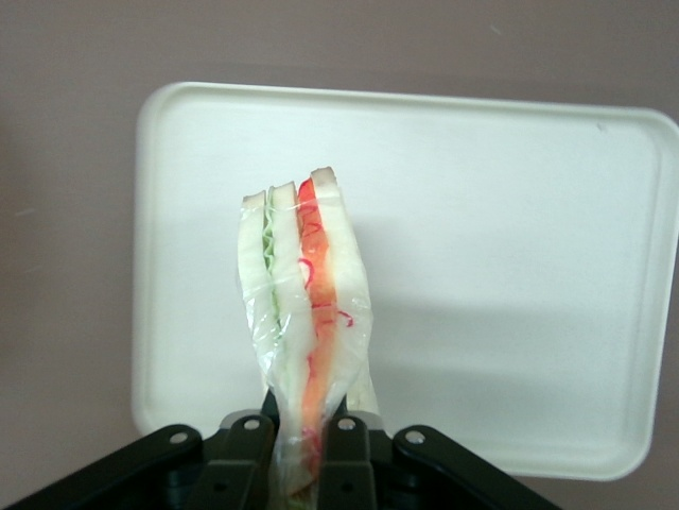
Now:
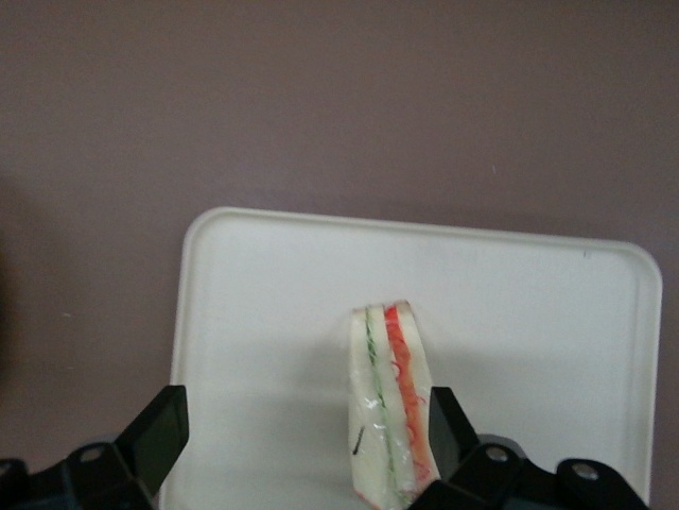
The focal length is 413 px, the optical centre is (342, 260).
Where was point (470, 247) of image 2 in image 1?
[466, 120]
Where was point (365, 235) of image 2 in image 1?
[347, 109]
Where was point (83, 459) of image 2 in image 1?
on the gripper
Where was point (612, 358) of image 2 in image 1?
[624, 244]
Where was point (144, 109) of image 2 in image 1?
out of view
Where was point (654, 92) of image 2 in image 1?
out of view
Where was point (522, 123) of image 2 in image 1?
out of view
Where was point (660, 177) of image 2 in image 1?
out of view
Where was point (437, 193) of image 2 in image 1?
[429, 59]
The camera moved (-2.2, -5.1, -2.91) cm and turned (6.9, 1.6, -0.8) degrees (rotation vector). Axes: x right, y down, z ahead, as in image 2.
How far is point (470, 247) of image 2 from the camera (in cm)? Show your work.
In image 1: (466, 120)
Lens distortion: small
Corrected for the turn = (466, 120) rotated by (-6.9, -1.6, 0.8) degrees = (451, 176)
Parallax in y = 176 - 247 = -71 px
Pixels from centre = 176 - 260 = -84 px
Depth = (focal length · move down - pixels from centre · move ahead) / parallax = (413 · (-5.1) - (-84) · (-2.91)) / (-71) = (-2106.3 - 244.44) / (-71) = -2350.74 / (-71) = 33.1 cm
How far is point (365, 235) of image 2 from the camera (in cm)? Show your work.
In image 1: (347, 109)
Lens distortion: small
Corrected for the turn = (347, 109) rotated by (-6.9, -1.6, 0.8) degrees = (337, 163)
Parallax in y = 163 - 235 = -72 px
Pixels from centre = 163 - 260 = -97 px
Depth = (focal length · move down - pixels from centre · move ahead) / parallax = (413 · (-5.1) - (-97) · (-2.91)) / (-72) = (-2106.3 - 282.27) / (-72) = -2388.57 / (-72) = 33.2 cm
